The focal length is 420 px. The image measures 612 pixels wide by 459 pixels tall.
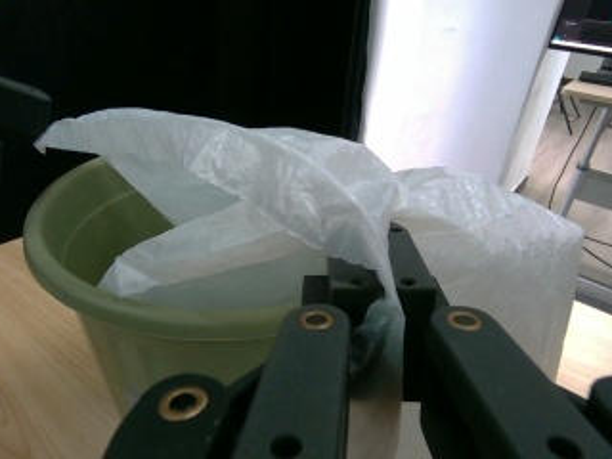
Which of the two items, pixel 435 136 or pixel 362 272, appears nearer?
pixel 362 272

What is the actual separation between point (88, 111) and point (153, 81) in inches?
9.09

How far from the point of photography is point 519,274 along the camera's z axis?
15.2 cm

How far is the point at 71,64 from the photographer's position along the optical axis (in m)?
1.15

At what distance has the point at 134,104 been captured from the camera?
4.382 feet

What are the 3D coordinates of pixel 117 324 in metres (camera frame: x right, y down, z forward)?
(-0.076, 0.038, 0.171)

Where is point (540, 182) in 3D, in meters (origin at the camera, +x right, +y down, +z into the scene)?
(1.398, -0.280, 2.397)

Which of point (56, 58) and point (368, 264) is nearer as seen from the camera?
point (368, 264)

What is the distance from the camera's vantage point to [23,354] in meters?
0.39

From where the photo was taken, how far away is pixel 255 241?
0.15 metres

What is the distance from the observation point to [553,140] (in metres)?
3.13

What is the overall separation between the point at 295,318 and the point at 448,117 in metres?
1.85

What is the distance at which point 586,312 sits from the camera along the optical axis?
0.49m

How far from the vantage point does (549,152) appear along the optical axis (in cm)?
292.6

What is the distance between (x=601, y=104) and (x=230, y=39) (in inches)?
49.27

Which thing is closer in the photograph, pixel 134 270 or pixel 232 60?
pixel 134 270

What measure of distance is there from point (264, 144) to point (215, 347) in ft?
0.32
